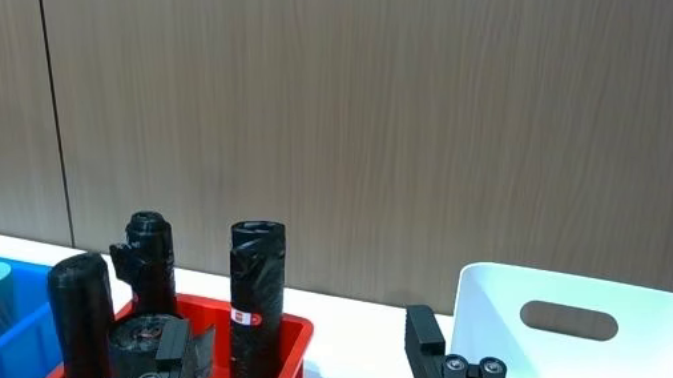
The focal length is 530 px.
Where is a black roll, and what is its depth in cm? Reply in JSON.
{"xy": [258, 244], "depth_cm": 41.8}
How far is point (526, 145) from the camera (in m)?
0.52
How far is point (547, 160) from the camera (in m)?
0.52
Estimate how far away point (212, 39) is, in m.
0.59
